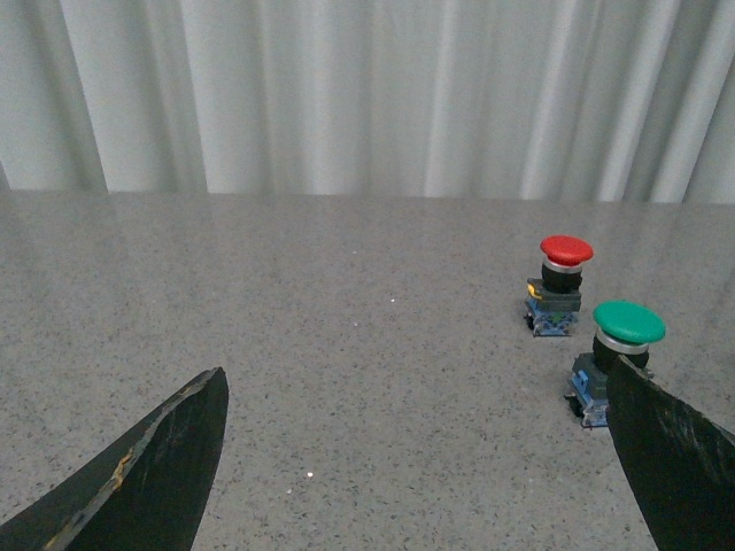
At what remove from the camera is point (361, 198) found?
0.666 metres

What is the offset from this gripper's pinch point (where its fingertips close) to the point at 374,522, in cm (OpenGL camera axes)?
(-0.5, -10.1, -13.0)

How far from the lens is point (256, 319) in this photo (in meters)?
0.388

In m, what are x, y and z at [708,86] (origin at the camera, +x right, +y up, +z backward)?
(0.442, 0.254, -0.589)

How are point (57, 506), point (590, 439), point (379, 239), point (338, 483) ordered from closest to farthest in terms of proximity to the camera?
point (57, 506) → point (338, 483) → point (590, 439) → point (379, 239)

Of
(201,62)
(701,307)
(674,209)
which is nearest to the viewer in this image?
(701,307)

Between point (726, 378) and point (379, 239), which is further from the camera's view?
point (379, 239)

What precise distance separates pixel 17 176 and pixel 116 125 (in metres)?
0.179

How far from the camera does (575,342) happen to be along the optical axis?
0.365 m

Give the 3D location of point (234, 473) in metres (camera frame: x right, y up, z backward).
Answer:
(-0.074, -0.108, -0.257)

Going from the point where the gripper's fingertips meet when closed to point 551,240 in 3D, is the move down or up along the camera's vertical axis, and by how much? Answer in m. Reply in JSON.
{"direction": "up", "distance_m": 0.054}

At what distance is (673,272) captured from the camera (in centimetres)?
47.3

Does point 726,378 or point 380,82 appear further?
point 380,82

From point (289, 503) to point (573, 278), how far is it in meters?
0.252

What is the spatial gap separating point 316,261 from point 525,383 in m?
0.251

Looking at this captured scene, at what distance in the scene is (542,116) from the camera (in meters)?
0.613

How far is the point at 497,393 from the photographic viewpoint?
0.314 metres

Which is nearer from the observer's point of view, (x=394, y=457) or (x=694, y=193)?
(x=394, y=457)

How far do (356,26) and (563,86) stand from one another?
280 millimetres

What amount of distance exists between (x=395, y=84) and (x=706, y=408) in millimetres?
500

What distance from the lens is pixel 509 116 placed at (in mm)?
629

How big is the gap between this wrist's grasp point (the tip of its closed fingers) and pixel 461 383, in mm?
233

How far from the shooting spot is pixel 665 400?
8.4cm

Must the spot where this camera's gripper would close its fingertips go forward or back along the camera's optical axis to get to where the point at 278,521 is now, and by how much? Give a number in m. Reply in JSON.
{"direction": "forward", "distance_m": 0.130}

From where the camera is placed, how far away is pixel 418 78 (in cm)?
60.1

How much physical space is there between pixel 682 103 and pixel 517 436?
576 mm

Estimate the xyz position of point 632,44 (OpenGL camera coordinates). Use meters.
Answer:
(0.338, 0.304, -0.579)
